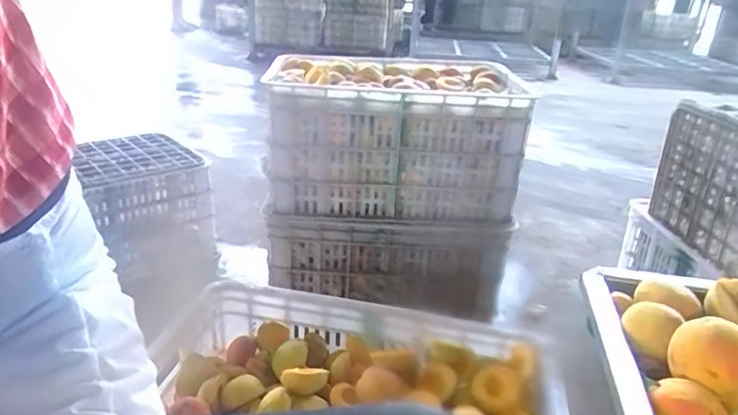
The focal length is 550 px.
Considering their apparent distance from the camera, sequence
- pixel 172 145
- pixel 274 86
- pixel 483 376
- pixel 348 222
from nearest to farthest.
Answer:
pixel 483 376 < pixel 274 86 < pixel 348 222 < pixel 172 145

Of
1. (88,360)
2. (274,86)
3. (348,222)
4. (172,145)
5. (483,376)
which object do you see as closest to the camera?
(88,360)

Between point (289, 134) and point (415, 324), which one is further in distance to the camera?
point (289, 134)

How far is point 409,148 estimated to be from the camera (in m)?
1.092

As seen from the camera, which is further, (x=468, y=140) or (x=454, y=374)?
(x=468, y=140)

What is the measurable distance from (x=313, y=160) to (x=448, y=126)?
270 millimetres

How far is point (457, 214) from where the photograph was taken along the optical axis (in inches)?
45.51

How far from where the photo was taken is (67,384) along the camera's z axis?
271 mm

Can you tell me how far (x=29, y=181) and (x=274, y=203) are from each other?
88.8cm

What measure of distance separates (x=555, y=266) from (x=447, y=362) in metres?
0.978

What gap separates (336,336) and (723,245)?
0.766 meters

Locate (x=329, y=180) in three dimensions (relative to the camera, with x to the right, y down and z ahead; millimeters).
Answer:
(-78, -55, 1095)

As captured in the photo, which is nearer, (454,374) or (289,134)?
(454,374)

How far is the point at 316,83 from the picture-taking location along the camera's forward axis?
1.051m

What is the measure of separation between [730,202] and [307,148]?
80.8 centimetres

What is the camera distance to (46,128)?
253 millimetres

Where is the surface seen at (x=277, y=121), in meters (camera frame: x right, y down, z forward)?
(-0.172, -0.161, 1.030)

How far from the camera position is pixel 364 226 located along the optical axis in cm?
113.8

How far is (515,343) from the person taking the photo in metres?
0.760

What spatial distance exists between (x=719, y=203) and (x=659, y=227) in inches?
7.55

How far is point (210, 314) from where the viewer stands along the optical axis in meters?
0.865

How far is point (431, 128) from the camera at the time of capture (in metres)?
1.058

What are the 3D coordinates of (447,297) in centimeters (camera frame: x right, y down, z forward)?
(16.7, 19.3, 118.0)
